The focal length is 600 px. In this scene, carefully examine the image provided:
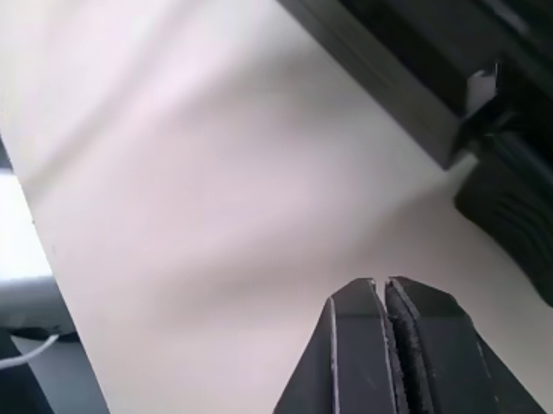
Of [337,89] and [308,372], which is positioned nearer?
[308,372]

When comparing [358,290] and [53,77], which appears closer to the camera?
[358,290]

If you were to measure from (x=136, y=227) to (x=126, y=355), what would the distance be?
0.031m

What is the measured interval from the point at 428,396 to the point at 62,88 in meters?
0.134

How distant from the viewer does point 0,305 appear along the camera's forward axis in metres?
0.342

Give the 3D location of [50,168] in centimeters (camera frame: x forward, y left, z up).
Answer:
(15.6, 5.8, 1.0)

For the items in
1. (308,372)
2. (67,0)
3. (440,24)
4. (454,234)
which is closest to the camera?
(308,372)

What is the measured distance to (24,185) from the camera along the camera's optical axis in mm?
156

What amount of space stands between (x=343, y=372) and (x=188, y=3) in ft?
0.415

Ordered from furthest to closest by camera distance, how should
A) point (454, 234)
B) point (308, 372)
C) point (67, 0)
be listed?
point (67, 0) > point (454, 234) > point (308, 372)

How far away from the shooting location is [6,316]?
1.144 feet

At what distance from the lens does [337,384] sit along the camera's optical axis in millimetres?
64

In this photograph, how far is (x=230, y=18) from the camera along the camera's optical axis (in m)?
0.161

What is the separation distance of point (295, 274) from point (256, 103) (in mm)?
45

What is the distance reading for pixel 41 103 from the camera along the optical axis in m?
0.163

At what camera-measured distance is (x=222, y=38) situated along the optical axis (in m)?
0.159

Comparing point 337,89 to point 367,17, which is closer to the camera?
point 367,17

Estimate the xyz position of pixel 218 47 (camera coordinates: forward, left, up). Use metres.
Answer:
(0.159, 0.015, 0.041)

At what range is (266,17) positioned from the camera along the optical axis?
0.520ft

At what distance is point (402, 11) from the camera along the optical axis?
0.097 metres

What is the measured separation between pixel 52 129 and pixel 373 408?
12.7cm

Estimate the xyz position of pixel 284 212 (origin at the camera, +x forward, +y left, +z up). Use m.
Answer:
(0.139, -0.002, -0.001)

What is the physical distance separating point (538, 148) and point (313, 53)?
7.2 centimetres
